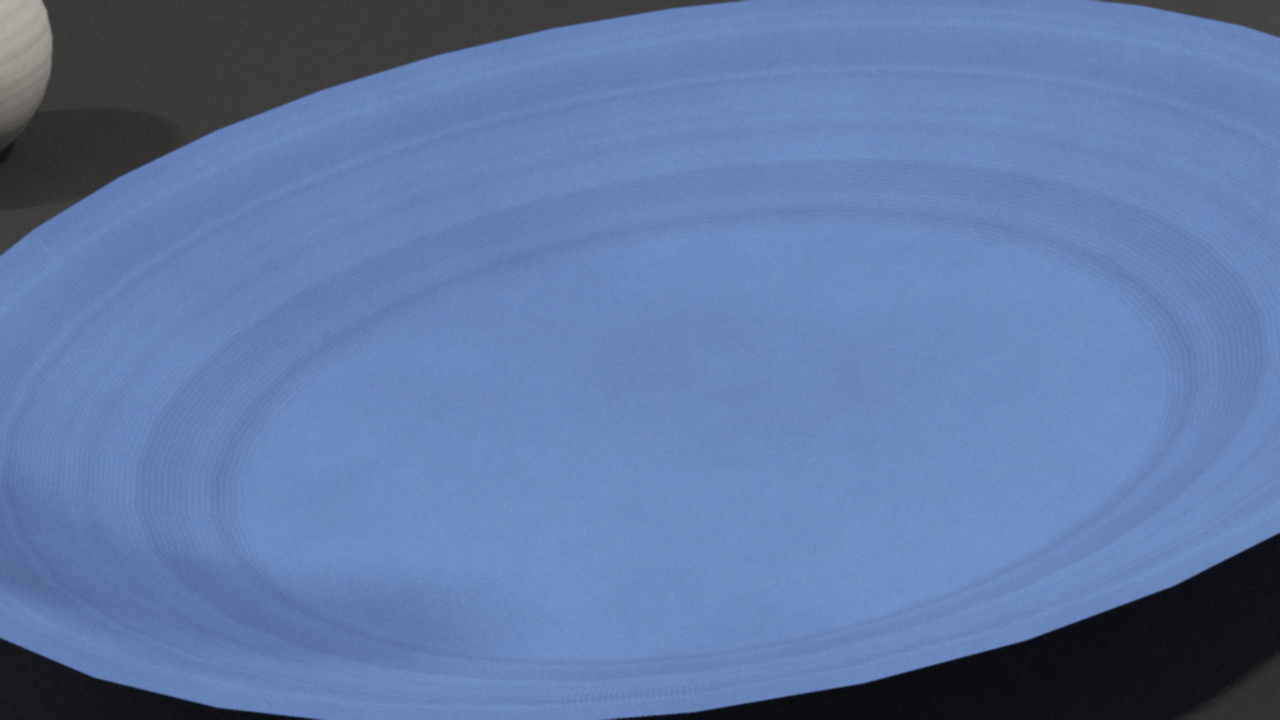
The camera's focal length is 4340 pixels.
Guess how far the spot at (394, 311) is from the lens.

The depth is 651 mm.

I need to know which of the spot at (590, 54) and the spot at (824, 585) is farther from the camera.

That's the spot at (590, 54).

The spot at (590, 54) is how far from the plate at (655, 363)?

Around 84 mm, point to point.

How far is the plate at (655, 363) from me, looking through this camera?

I'd estimate 623 mm.

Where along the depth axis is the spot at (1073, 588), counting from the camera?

Its depth is about 522 mm.

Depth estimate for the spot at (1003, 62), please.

The spot at (1003, 62) sits about 671 mm away.

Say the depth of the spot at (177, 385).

628 mm.

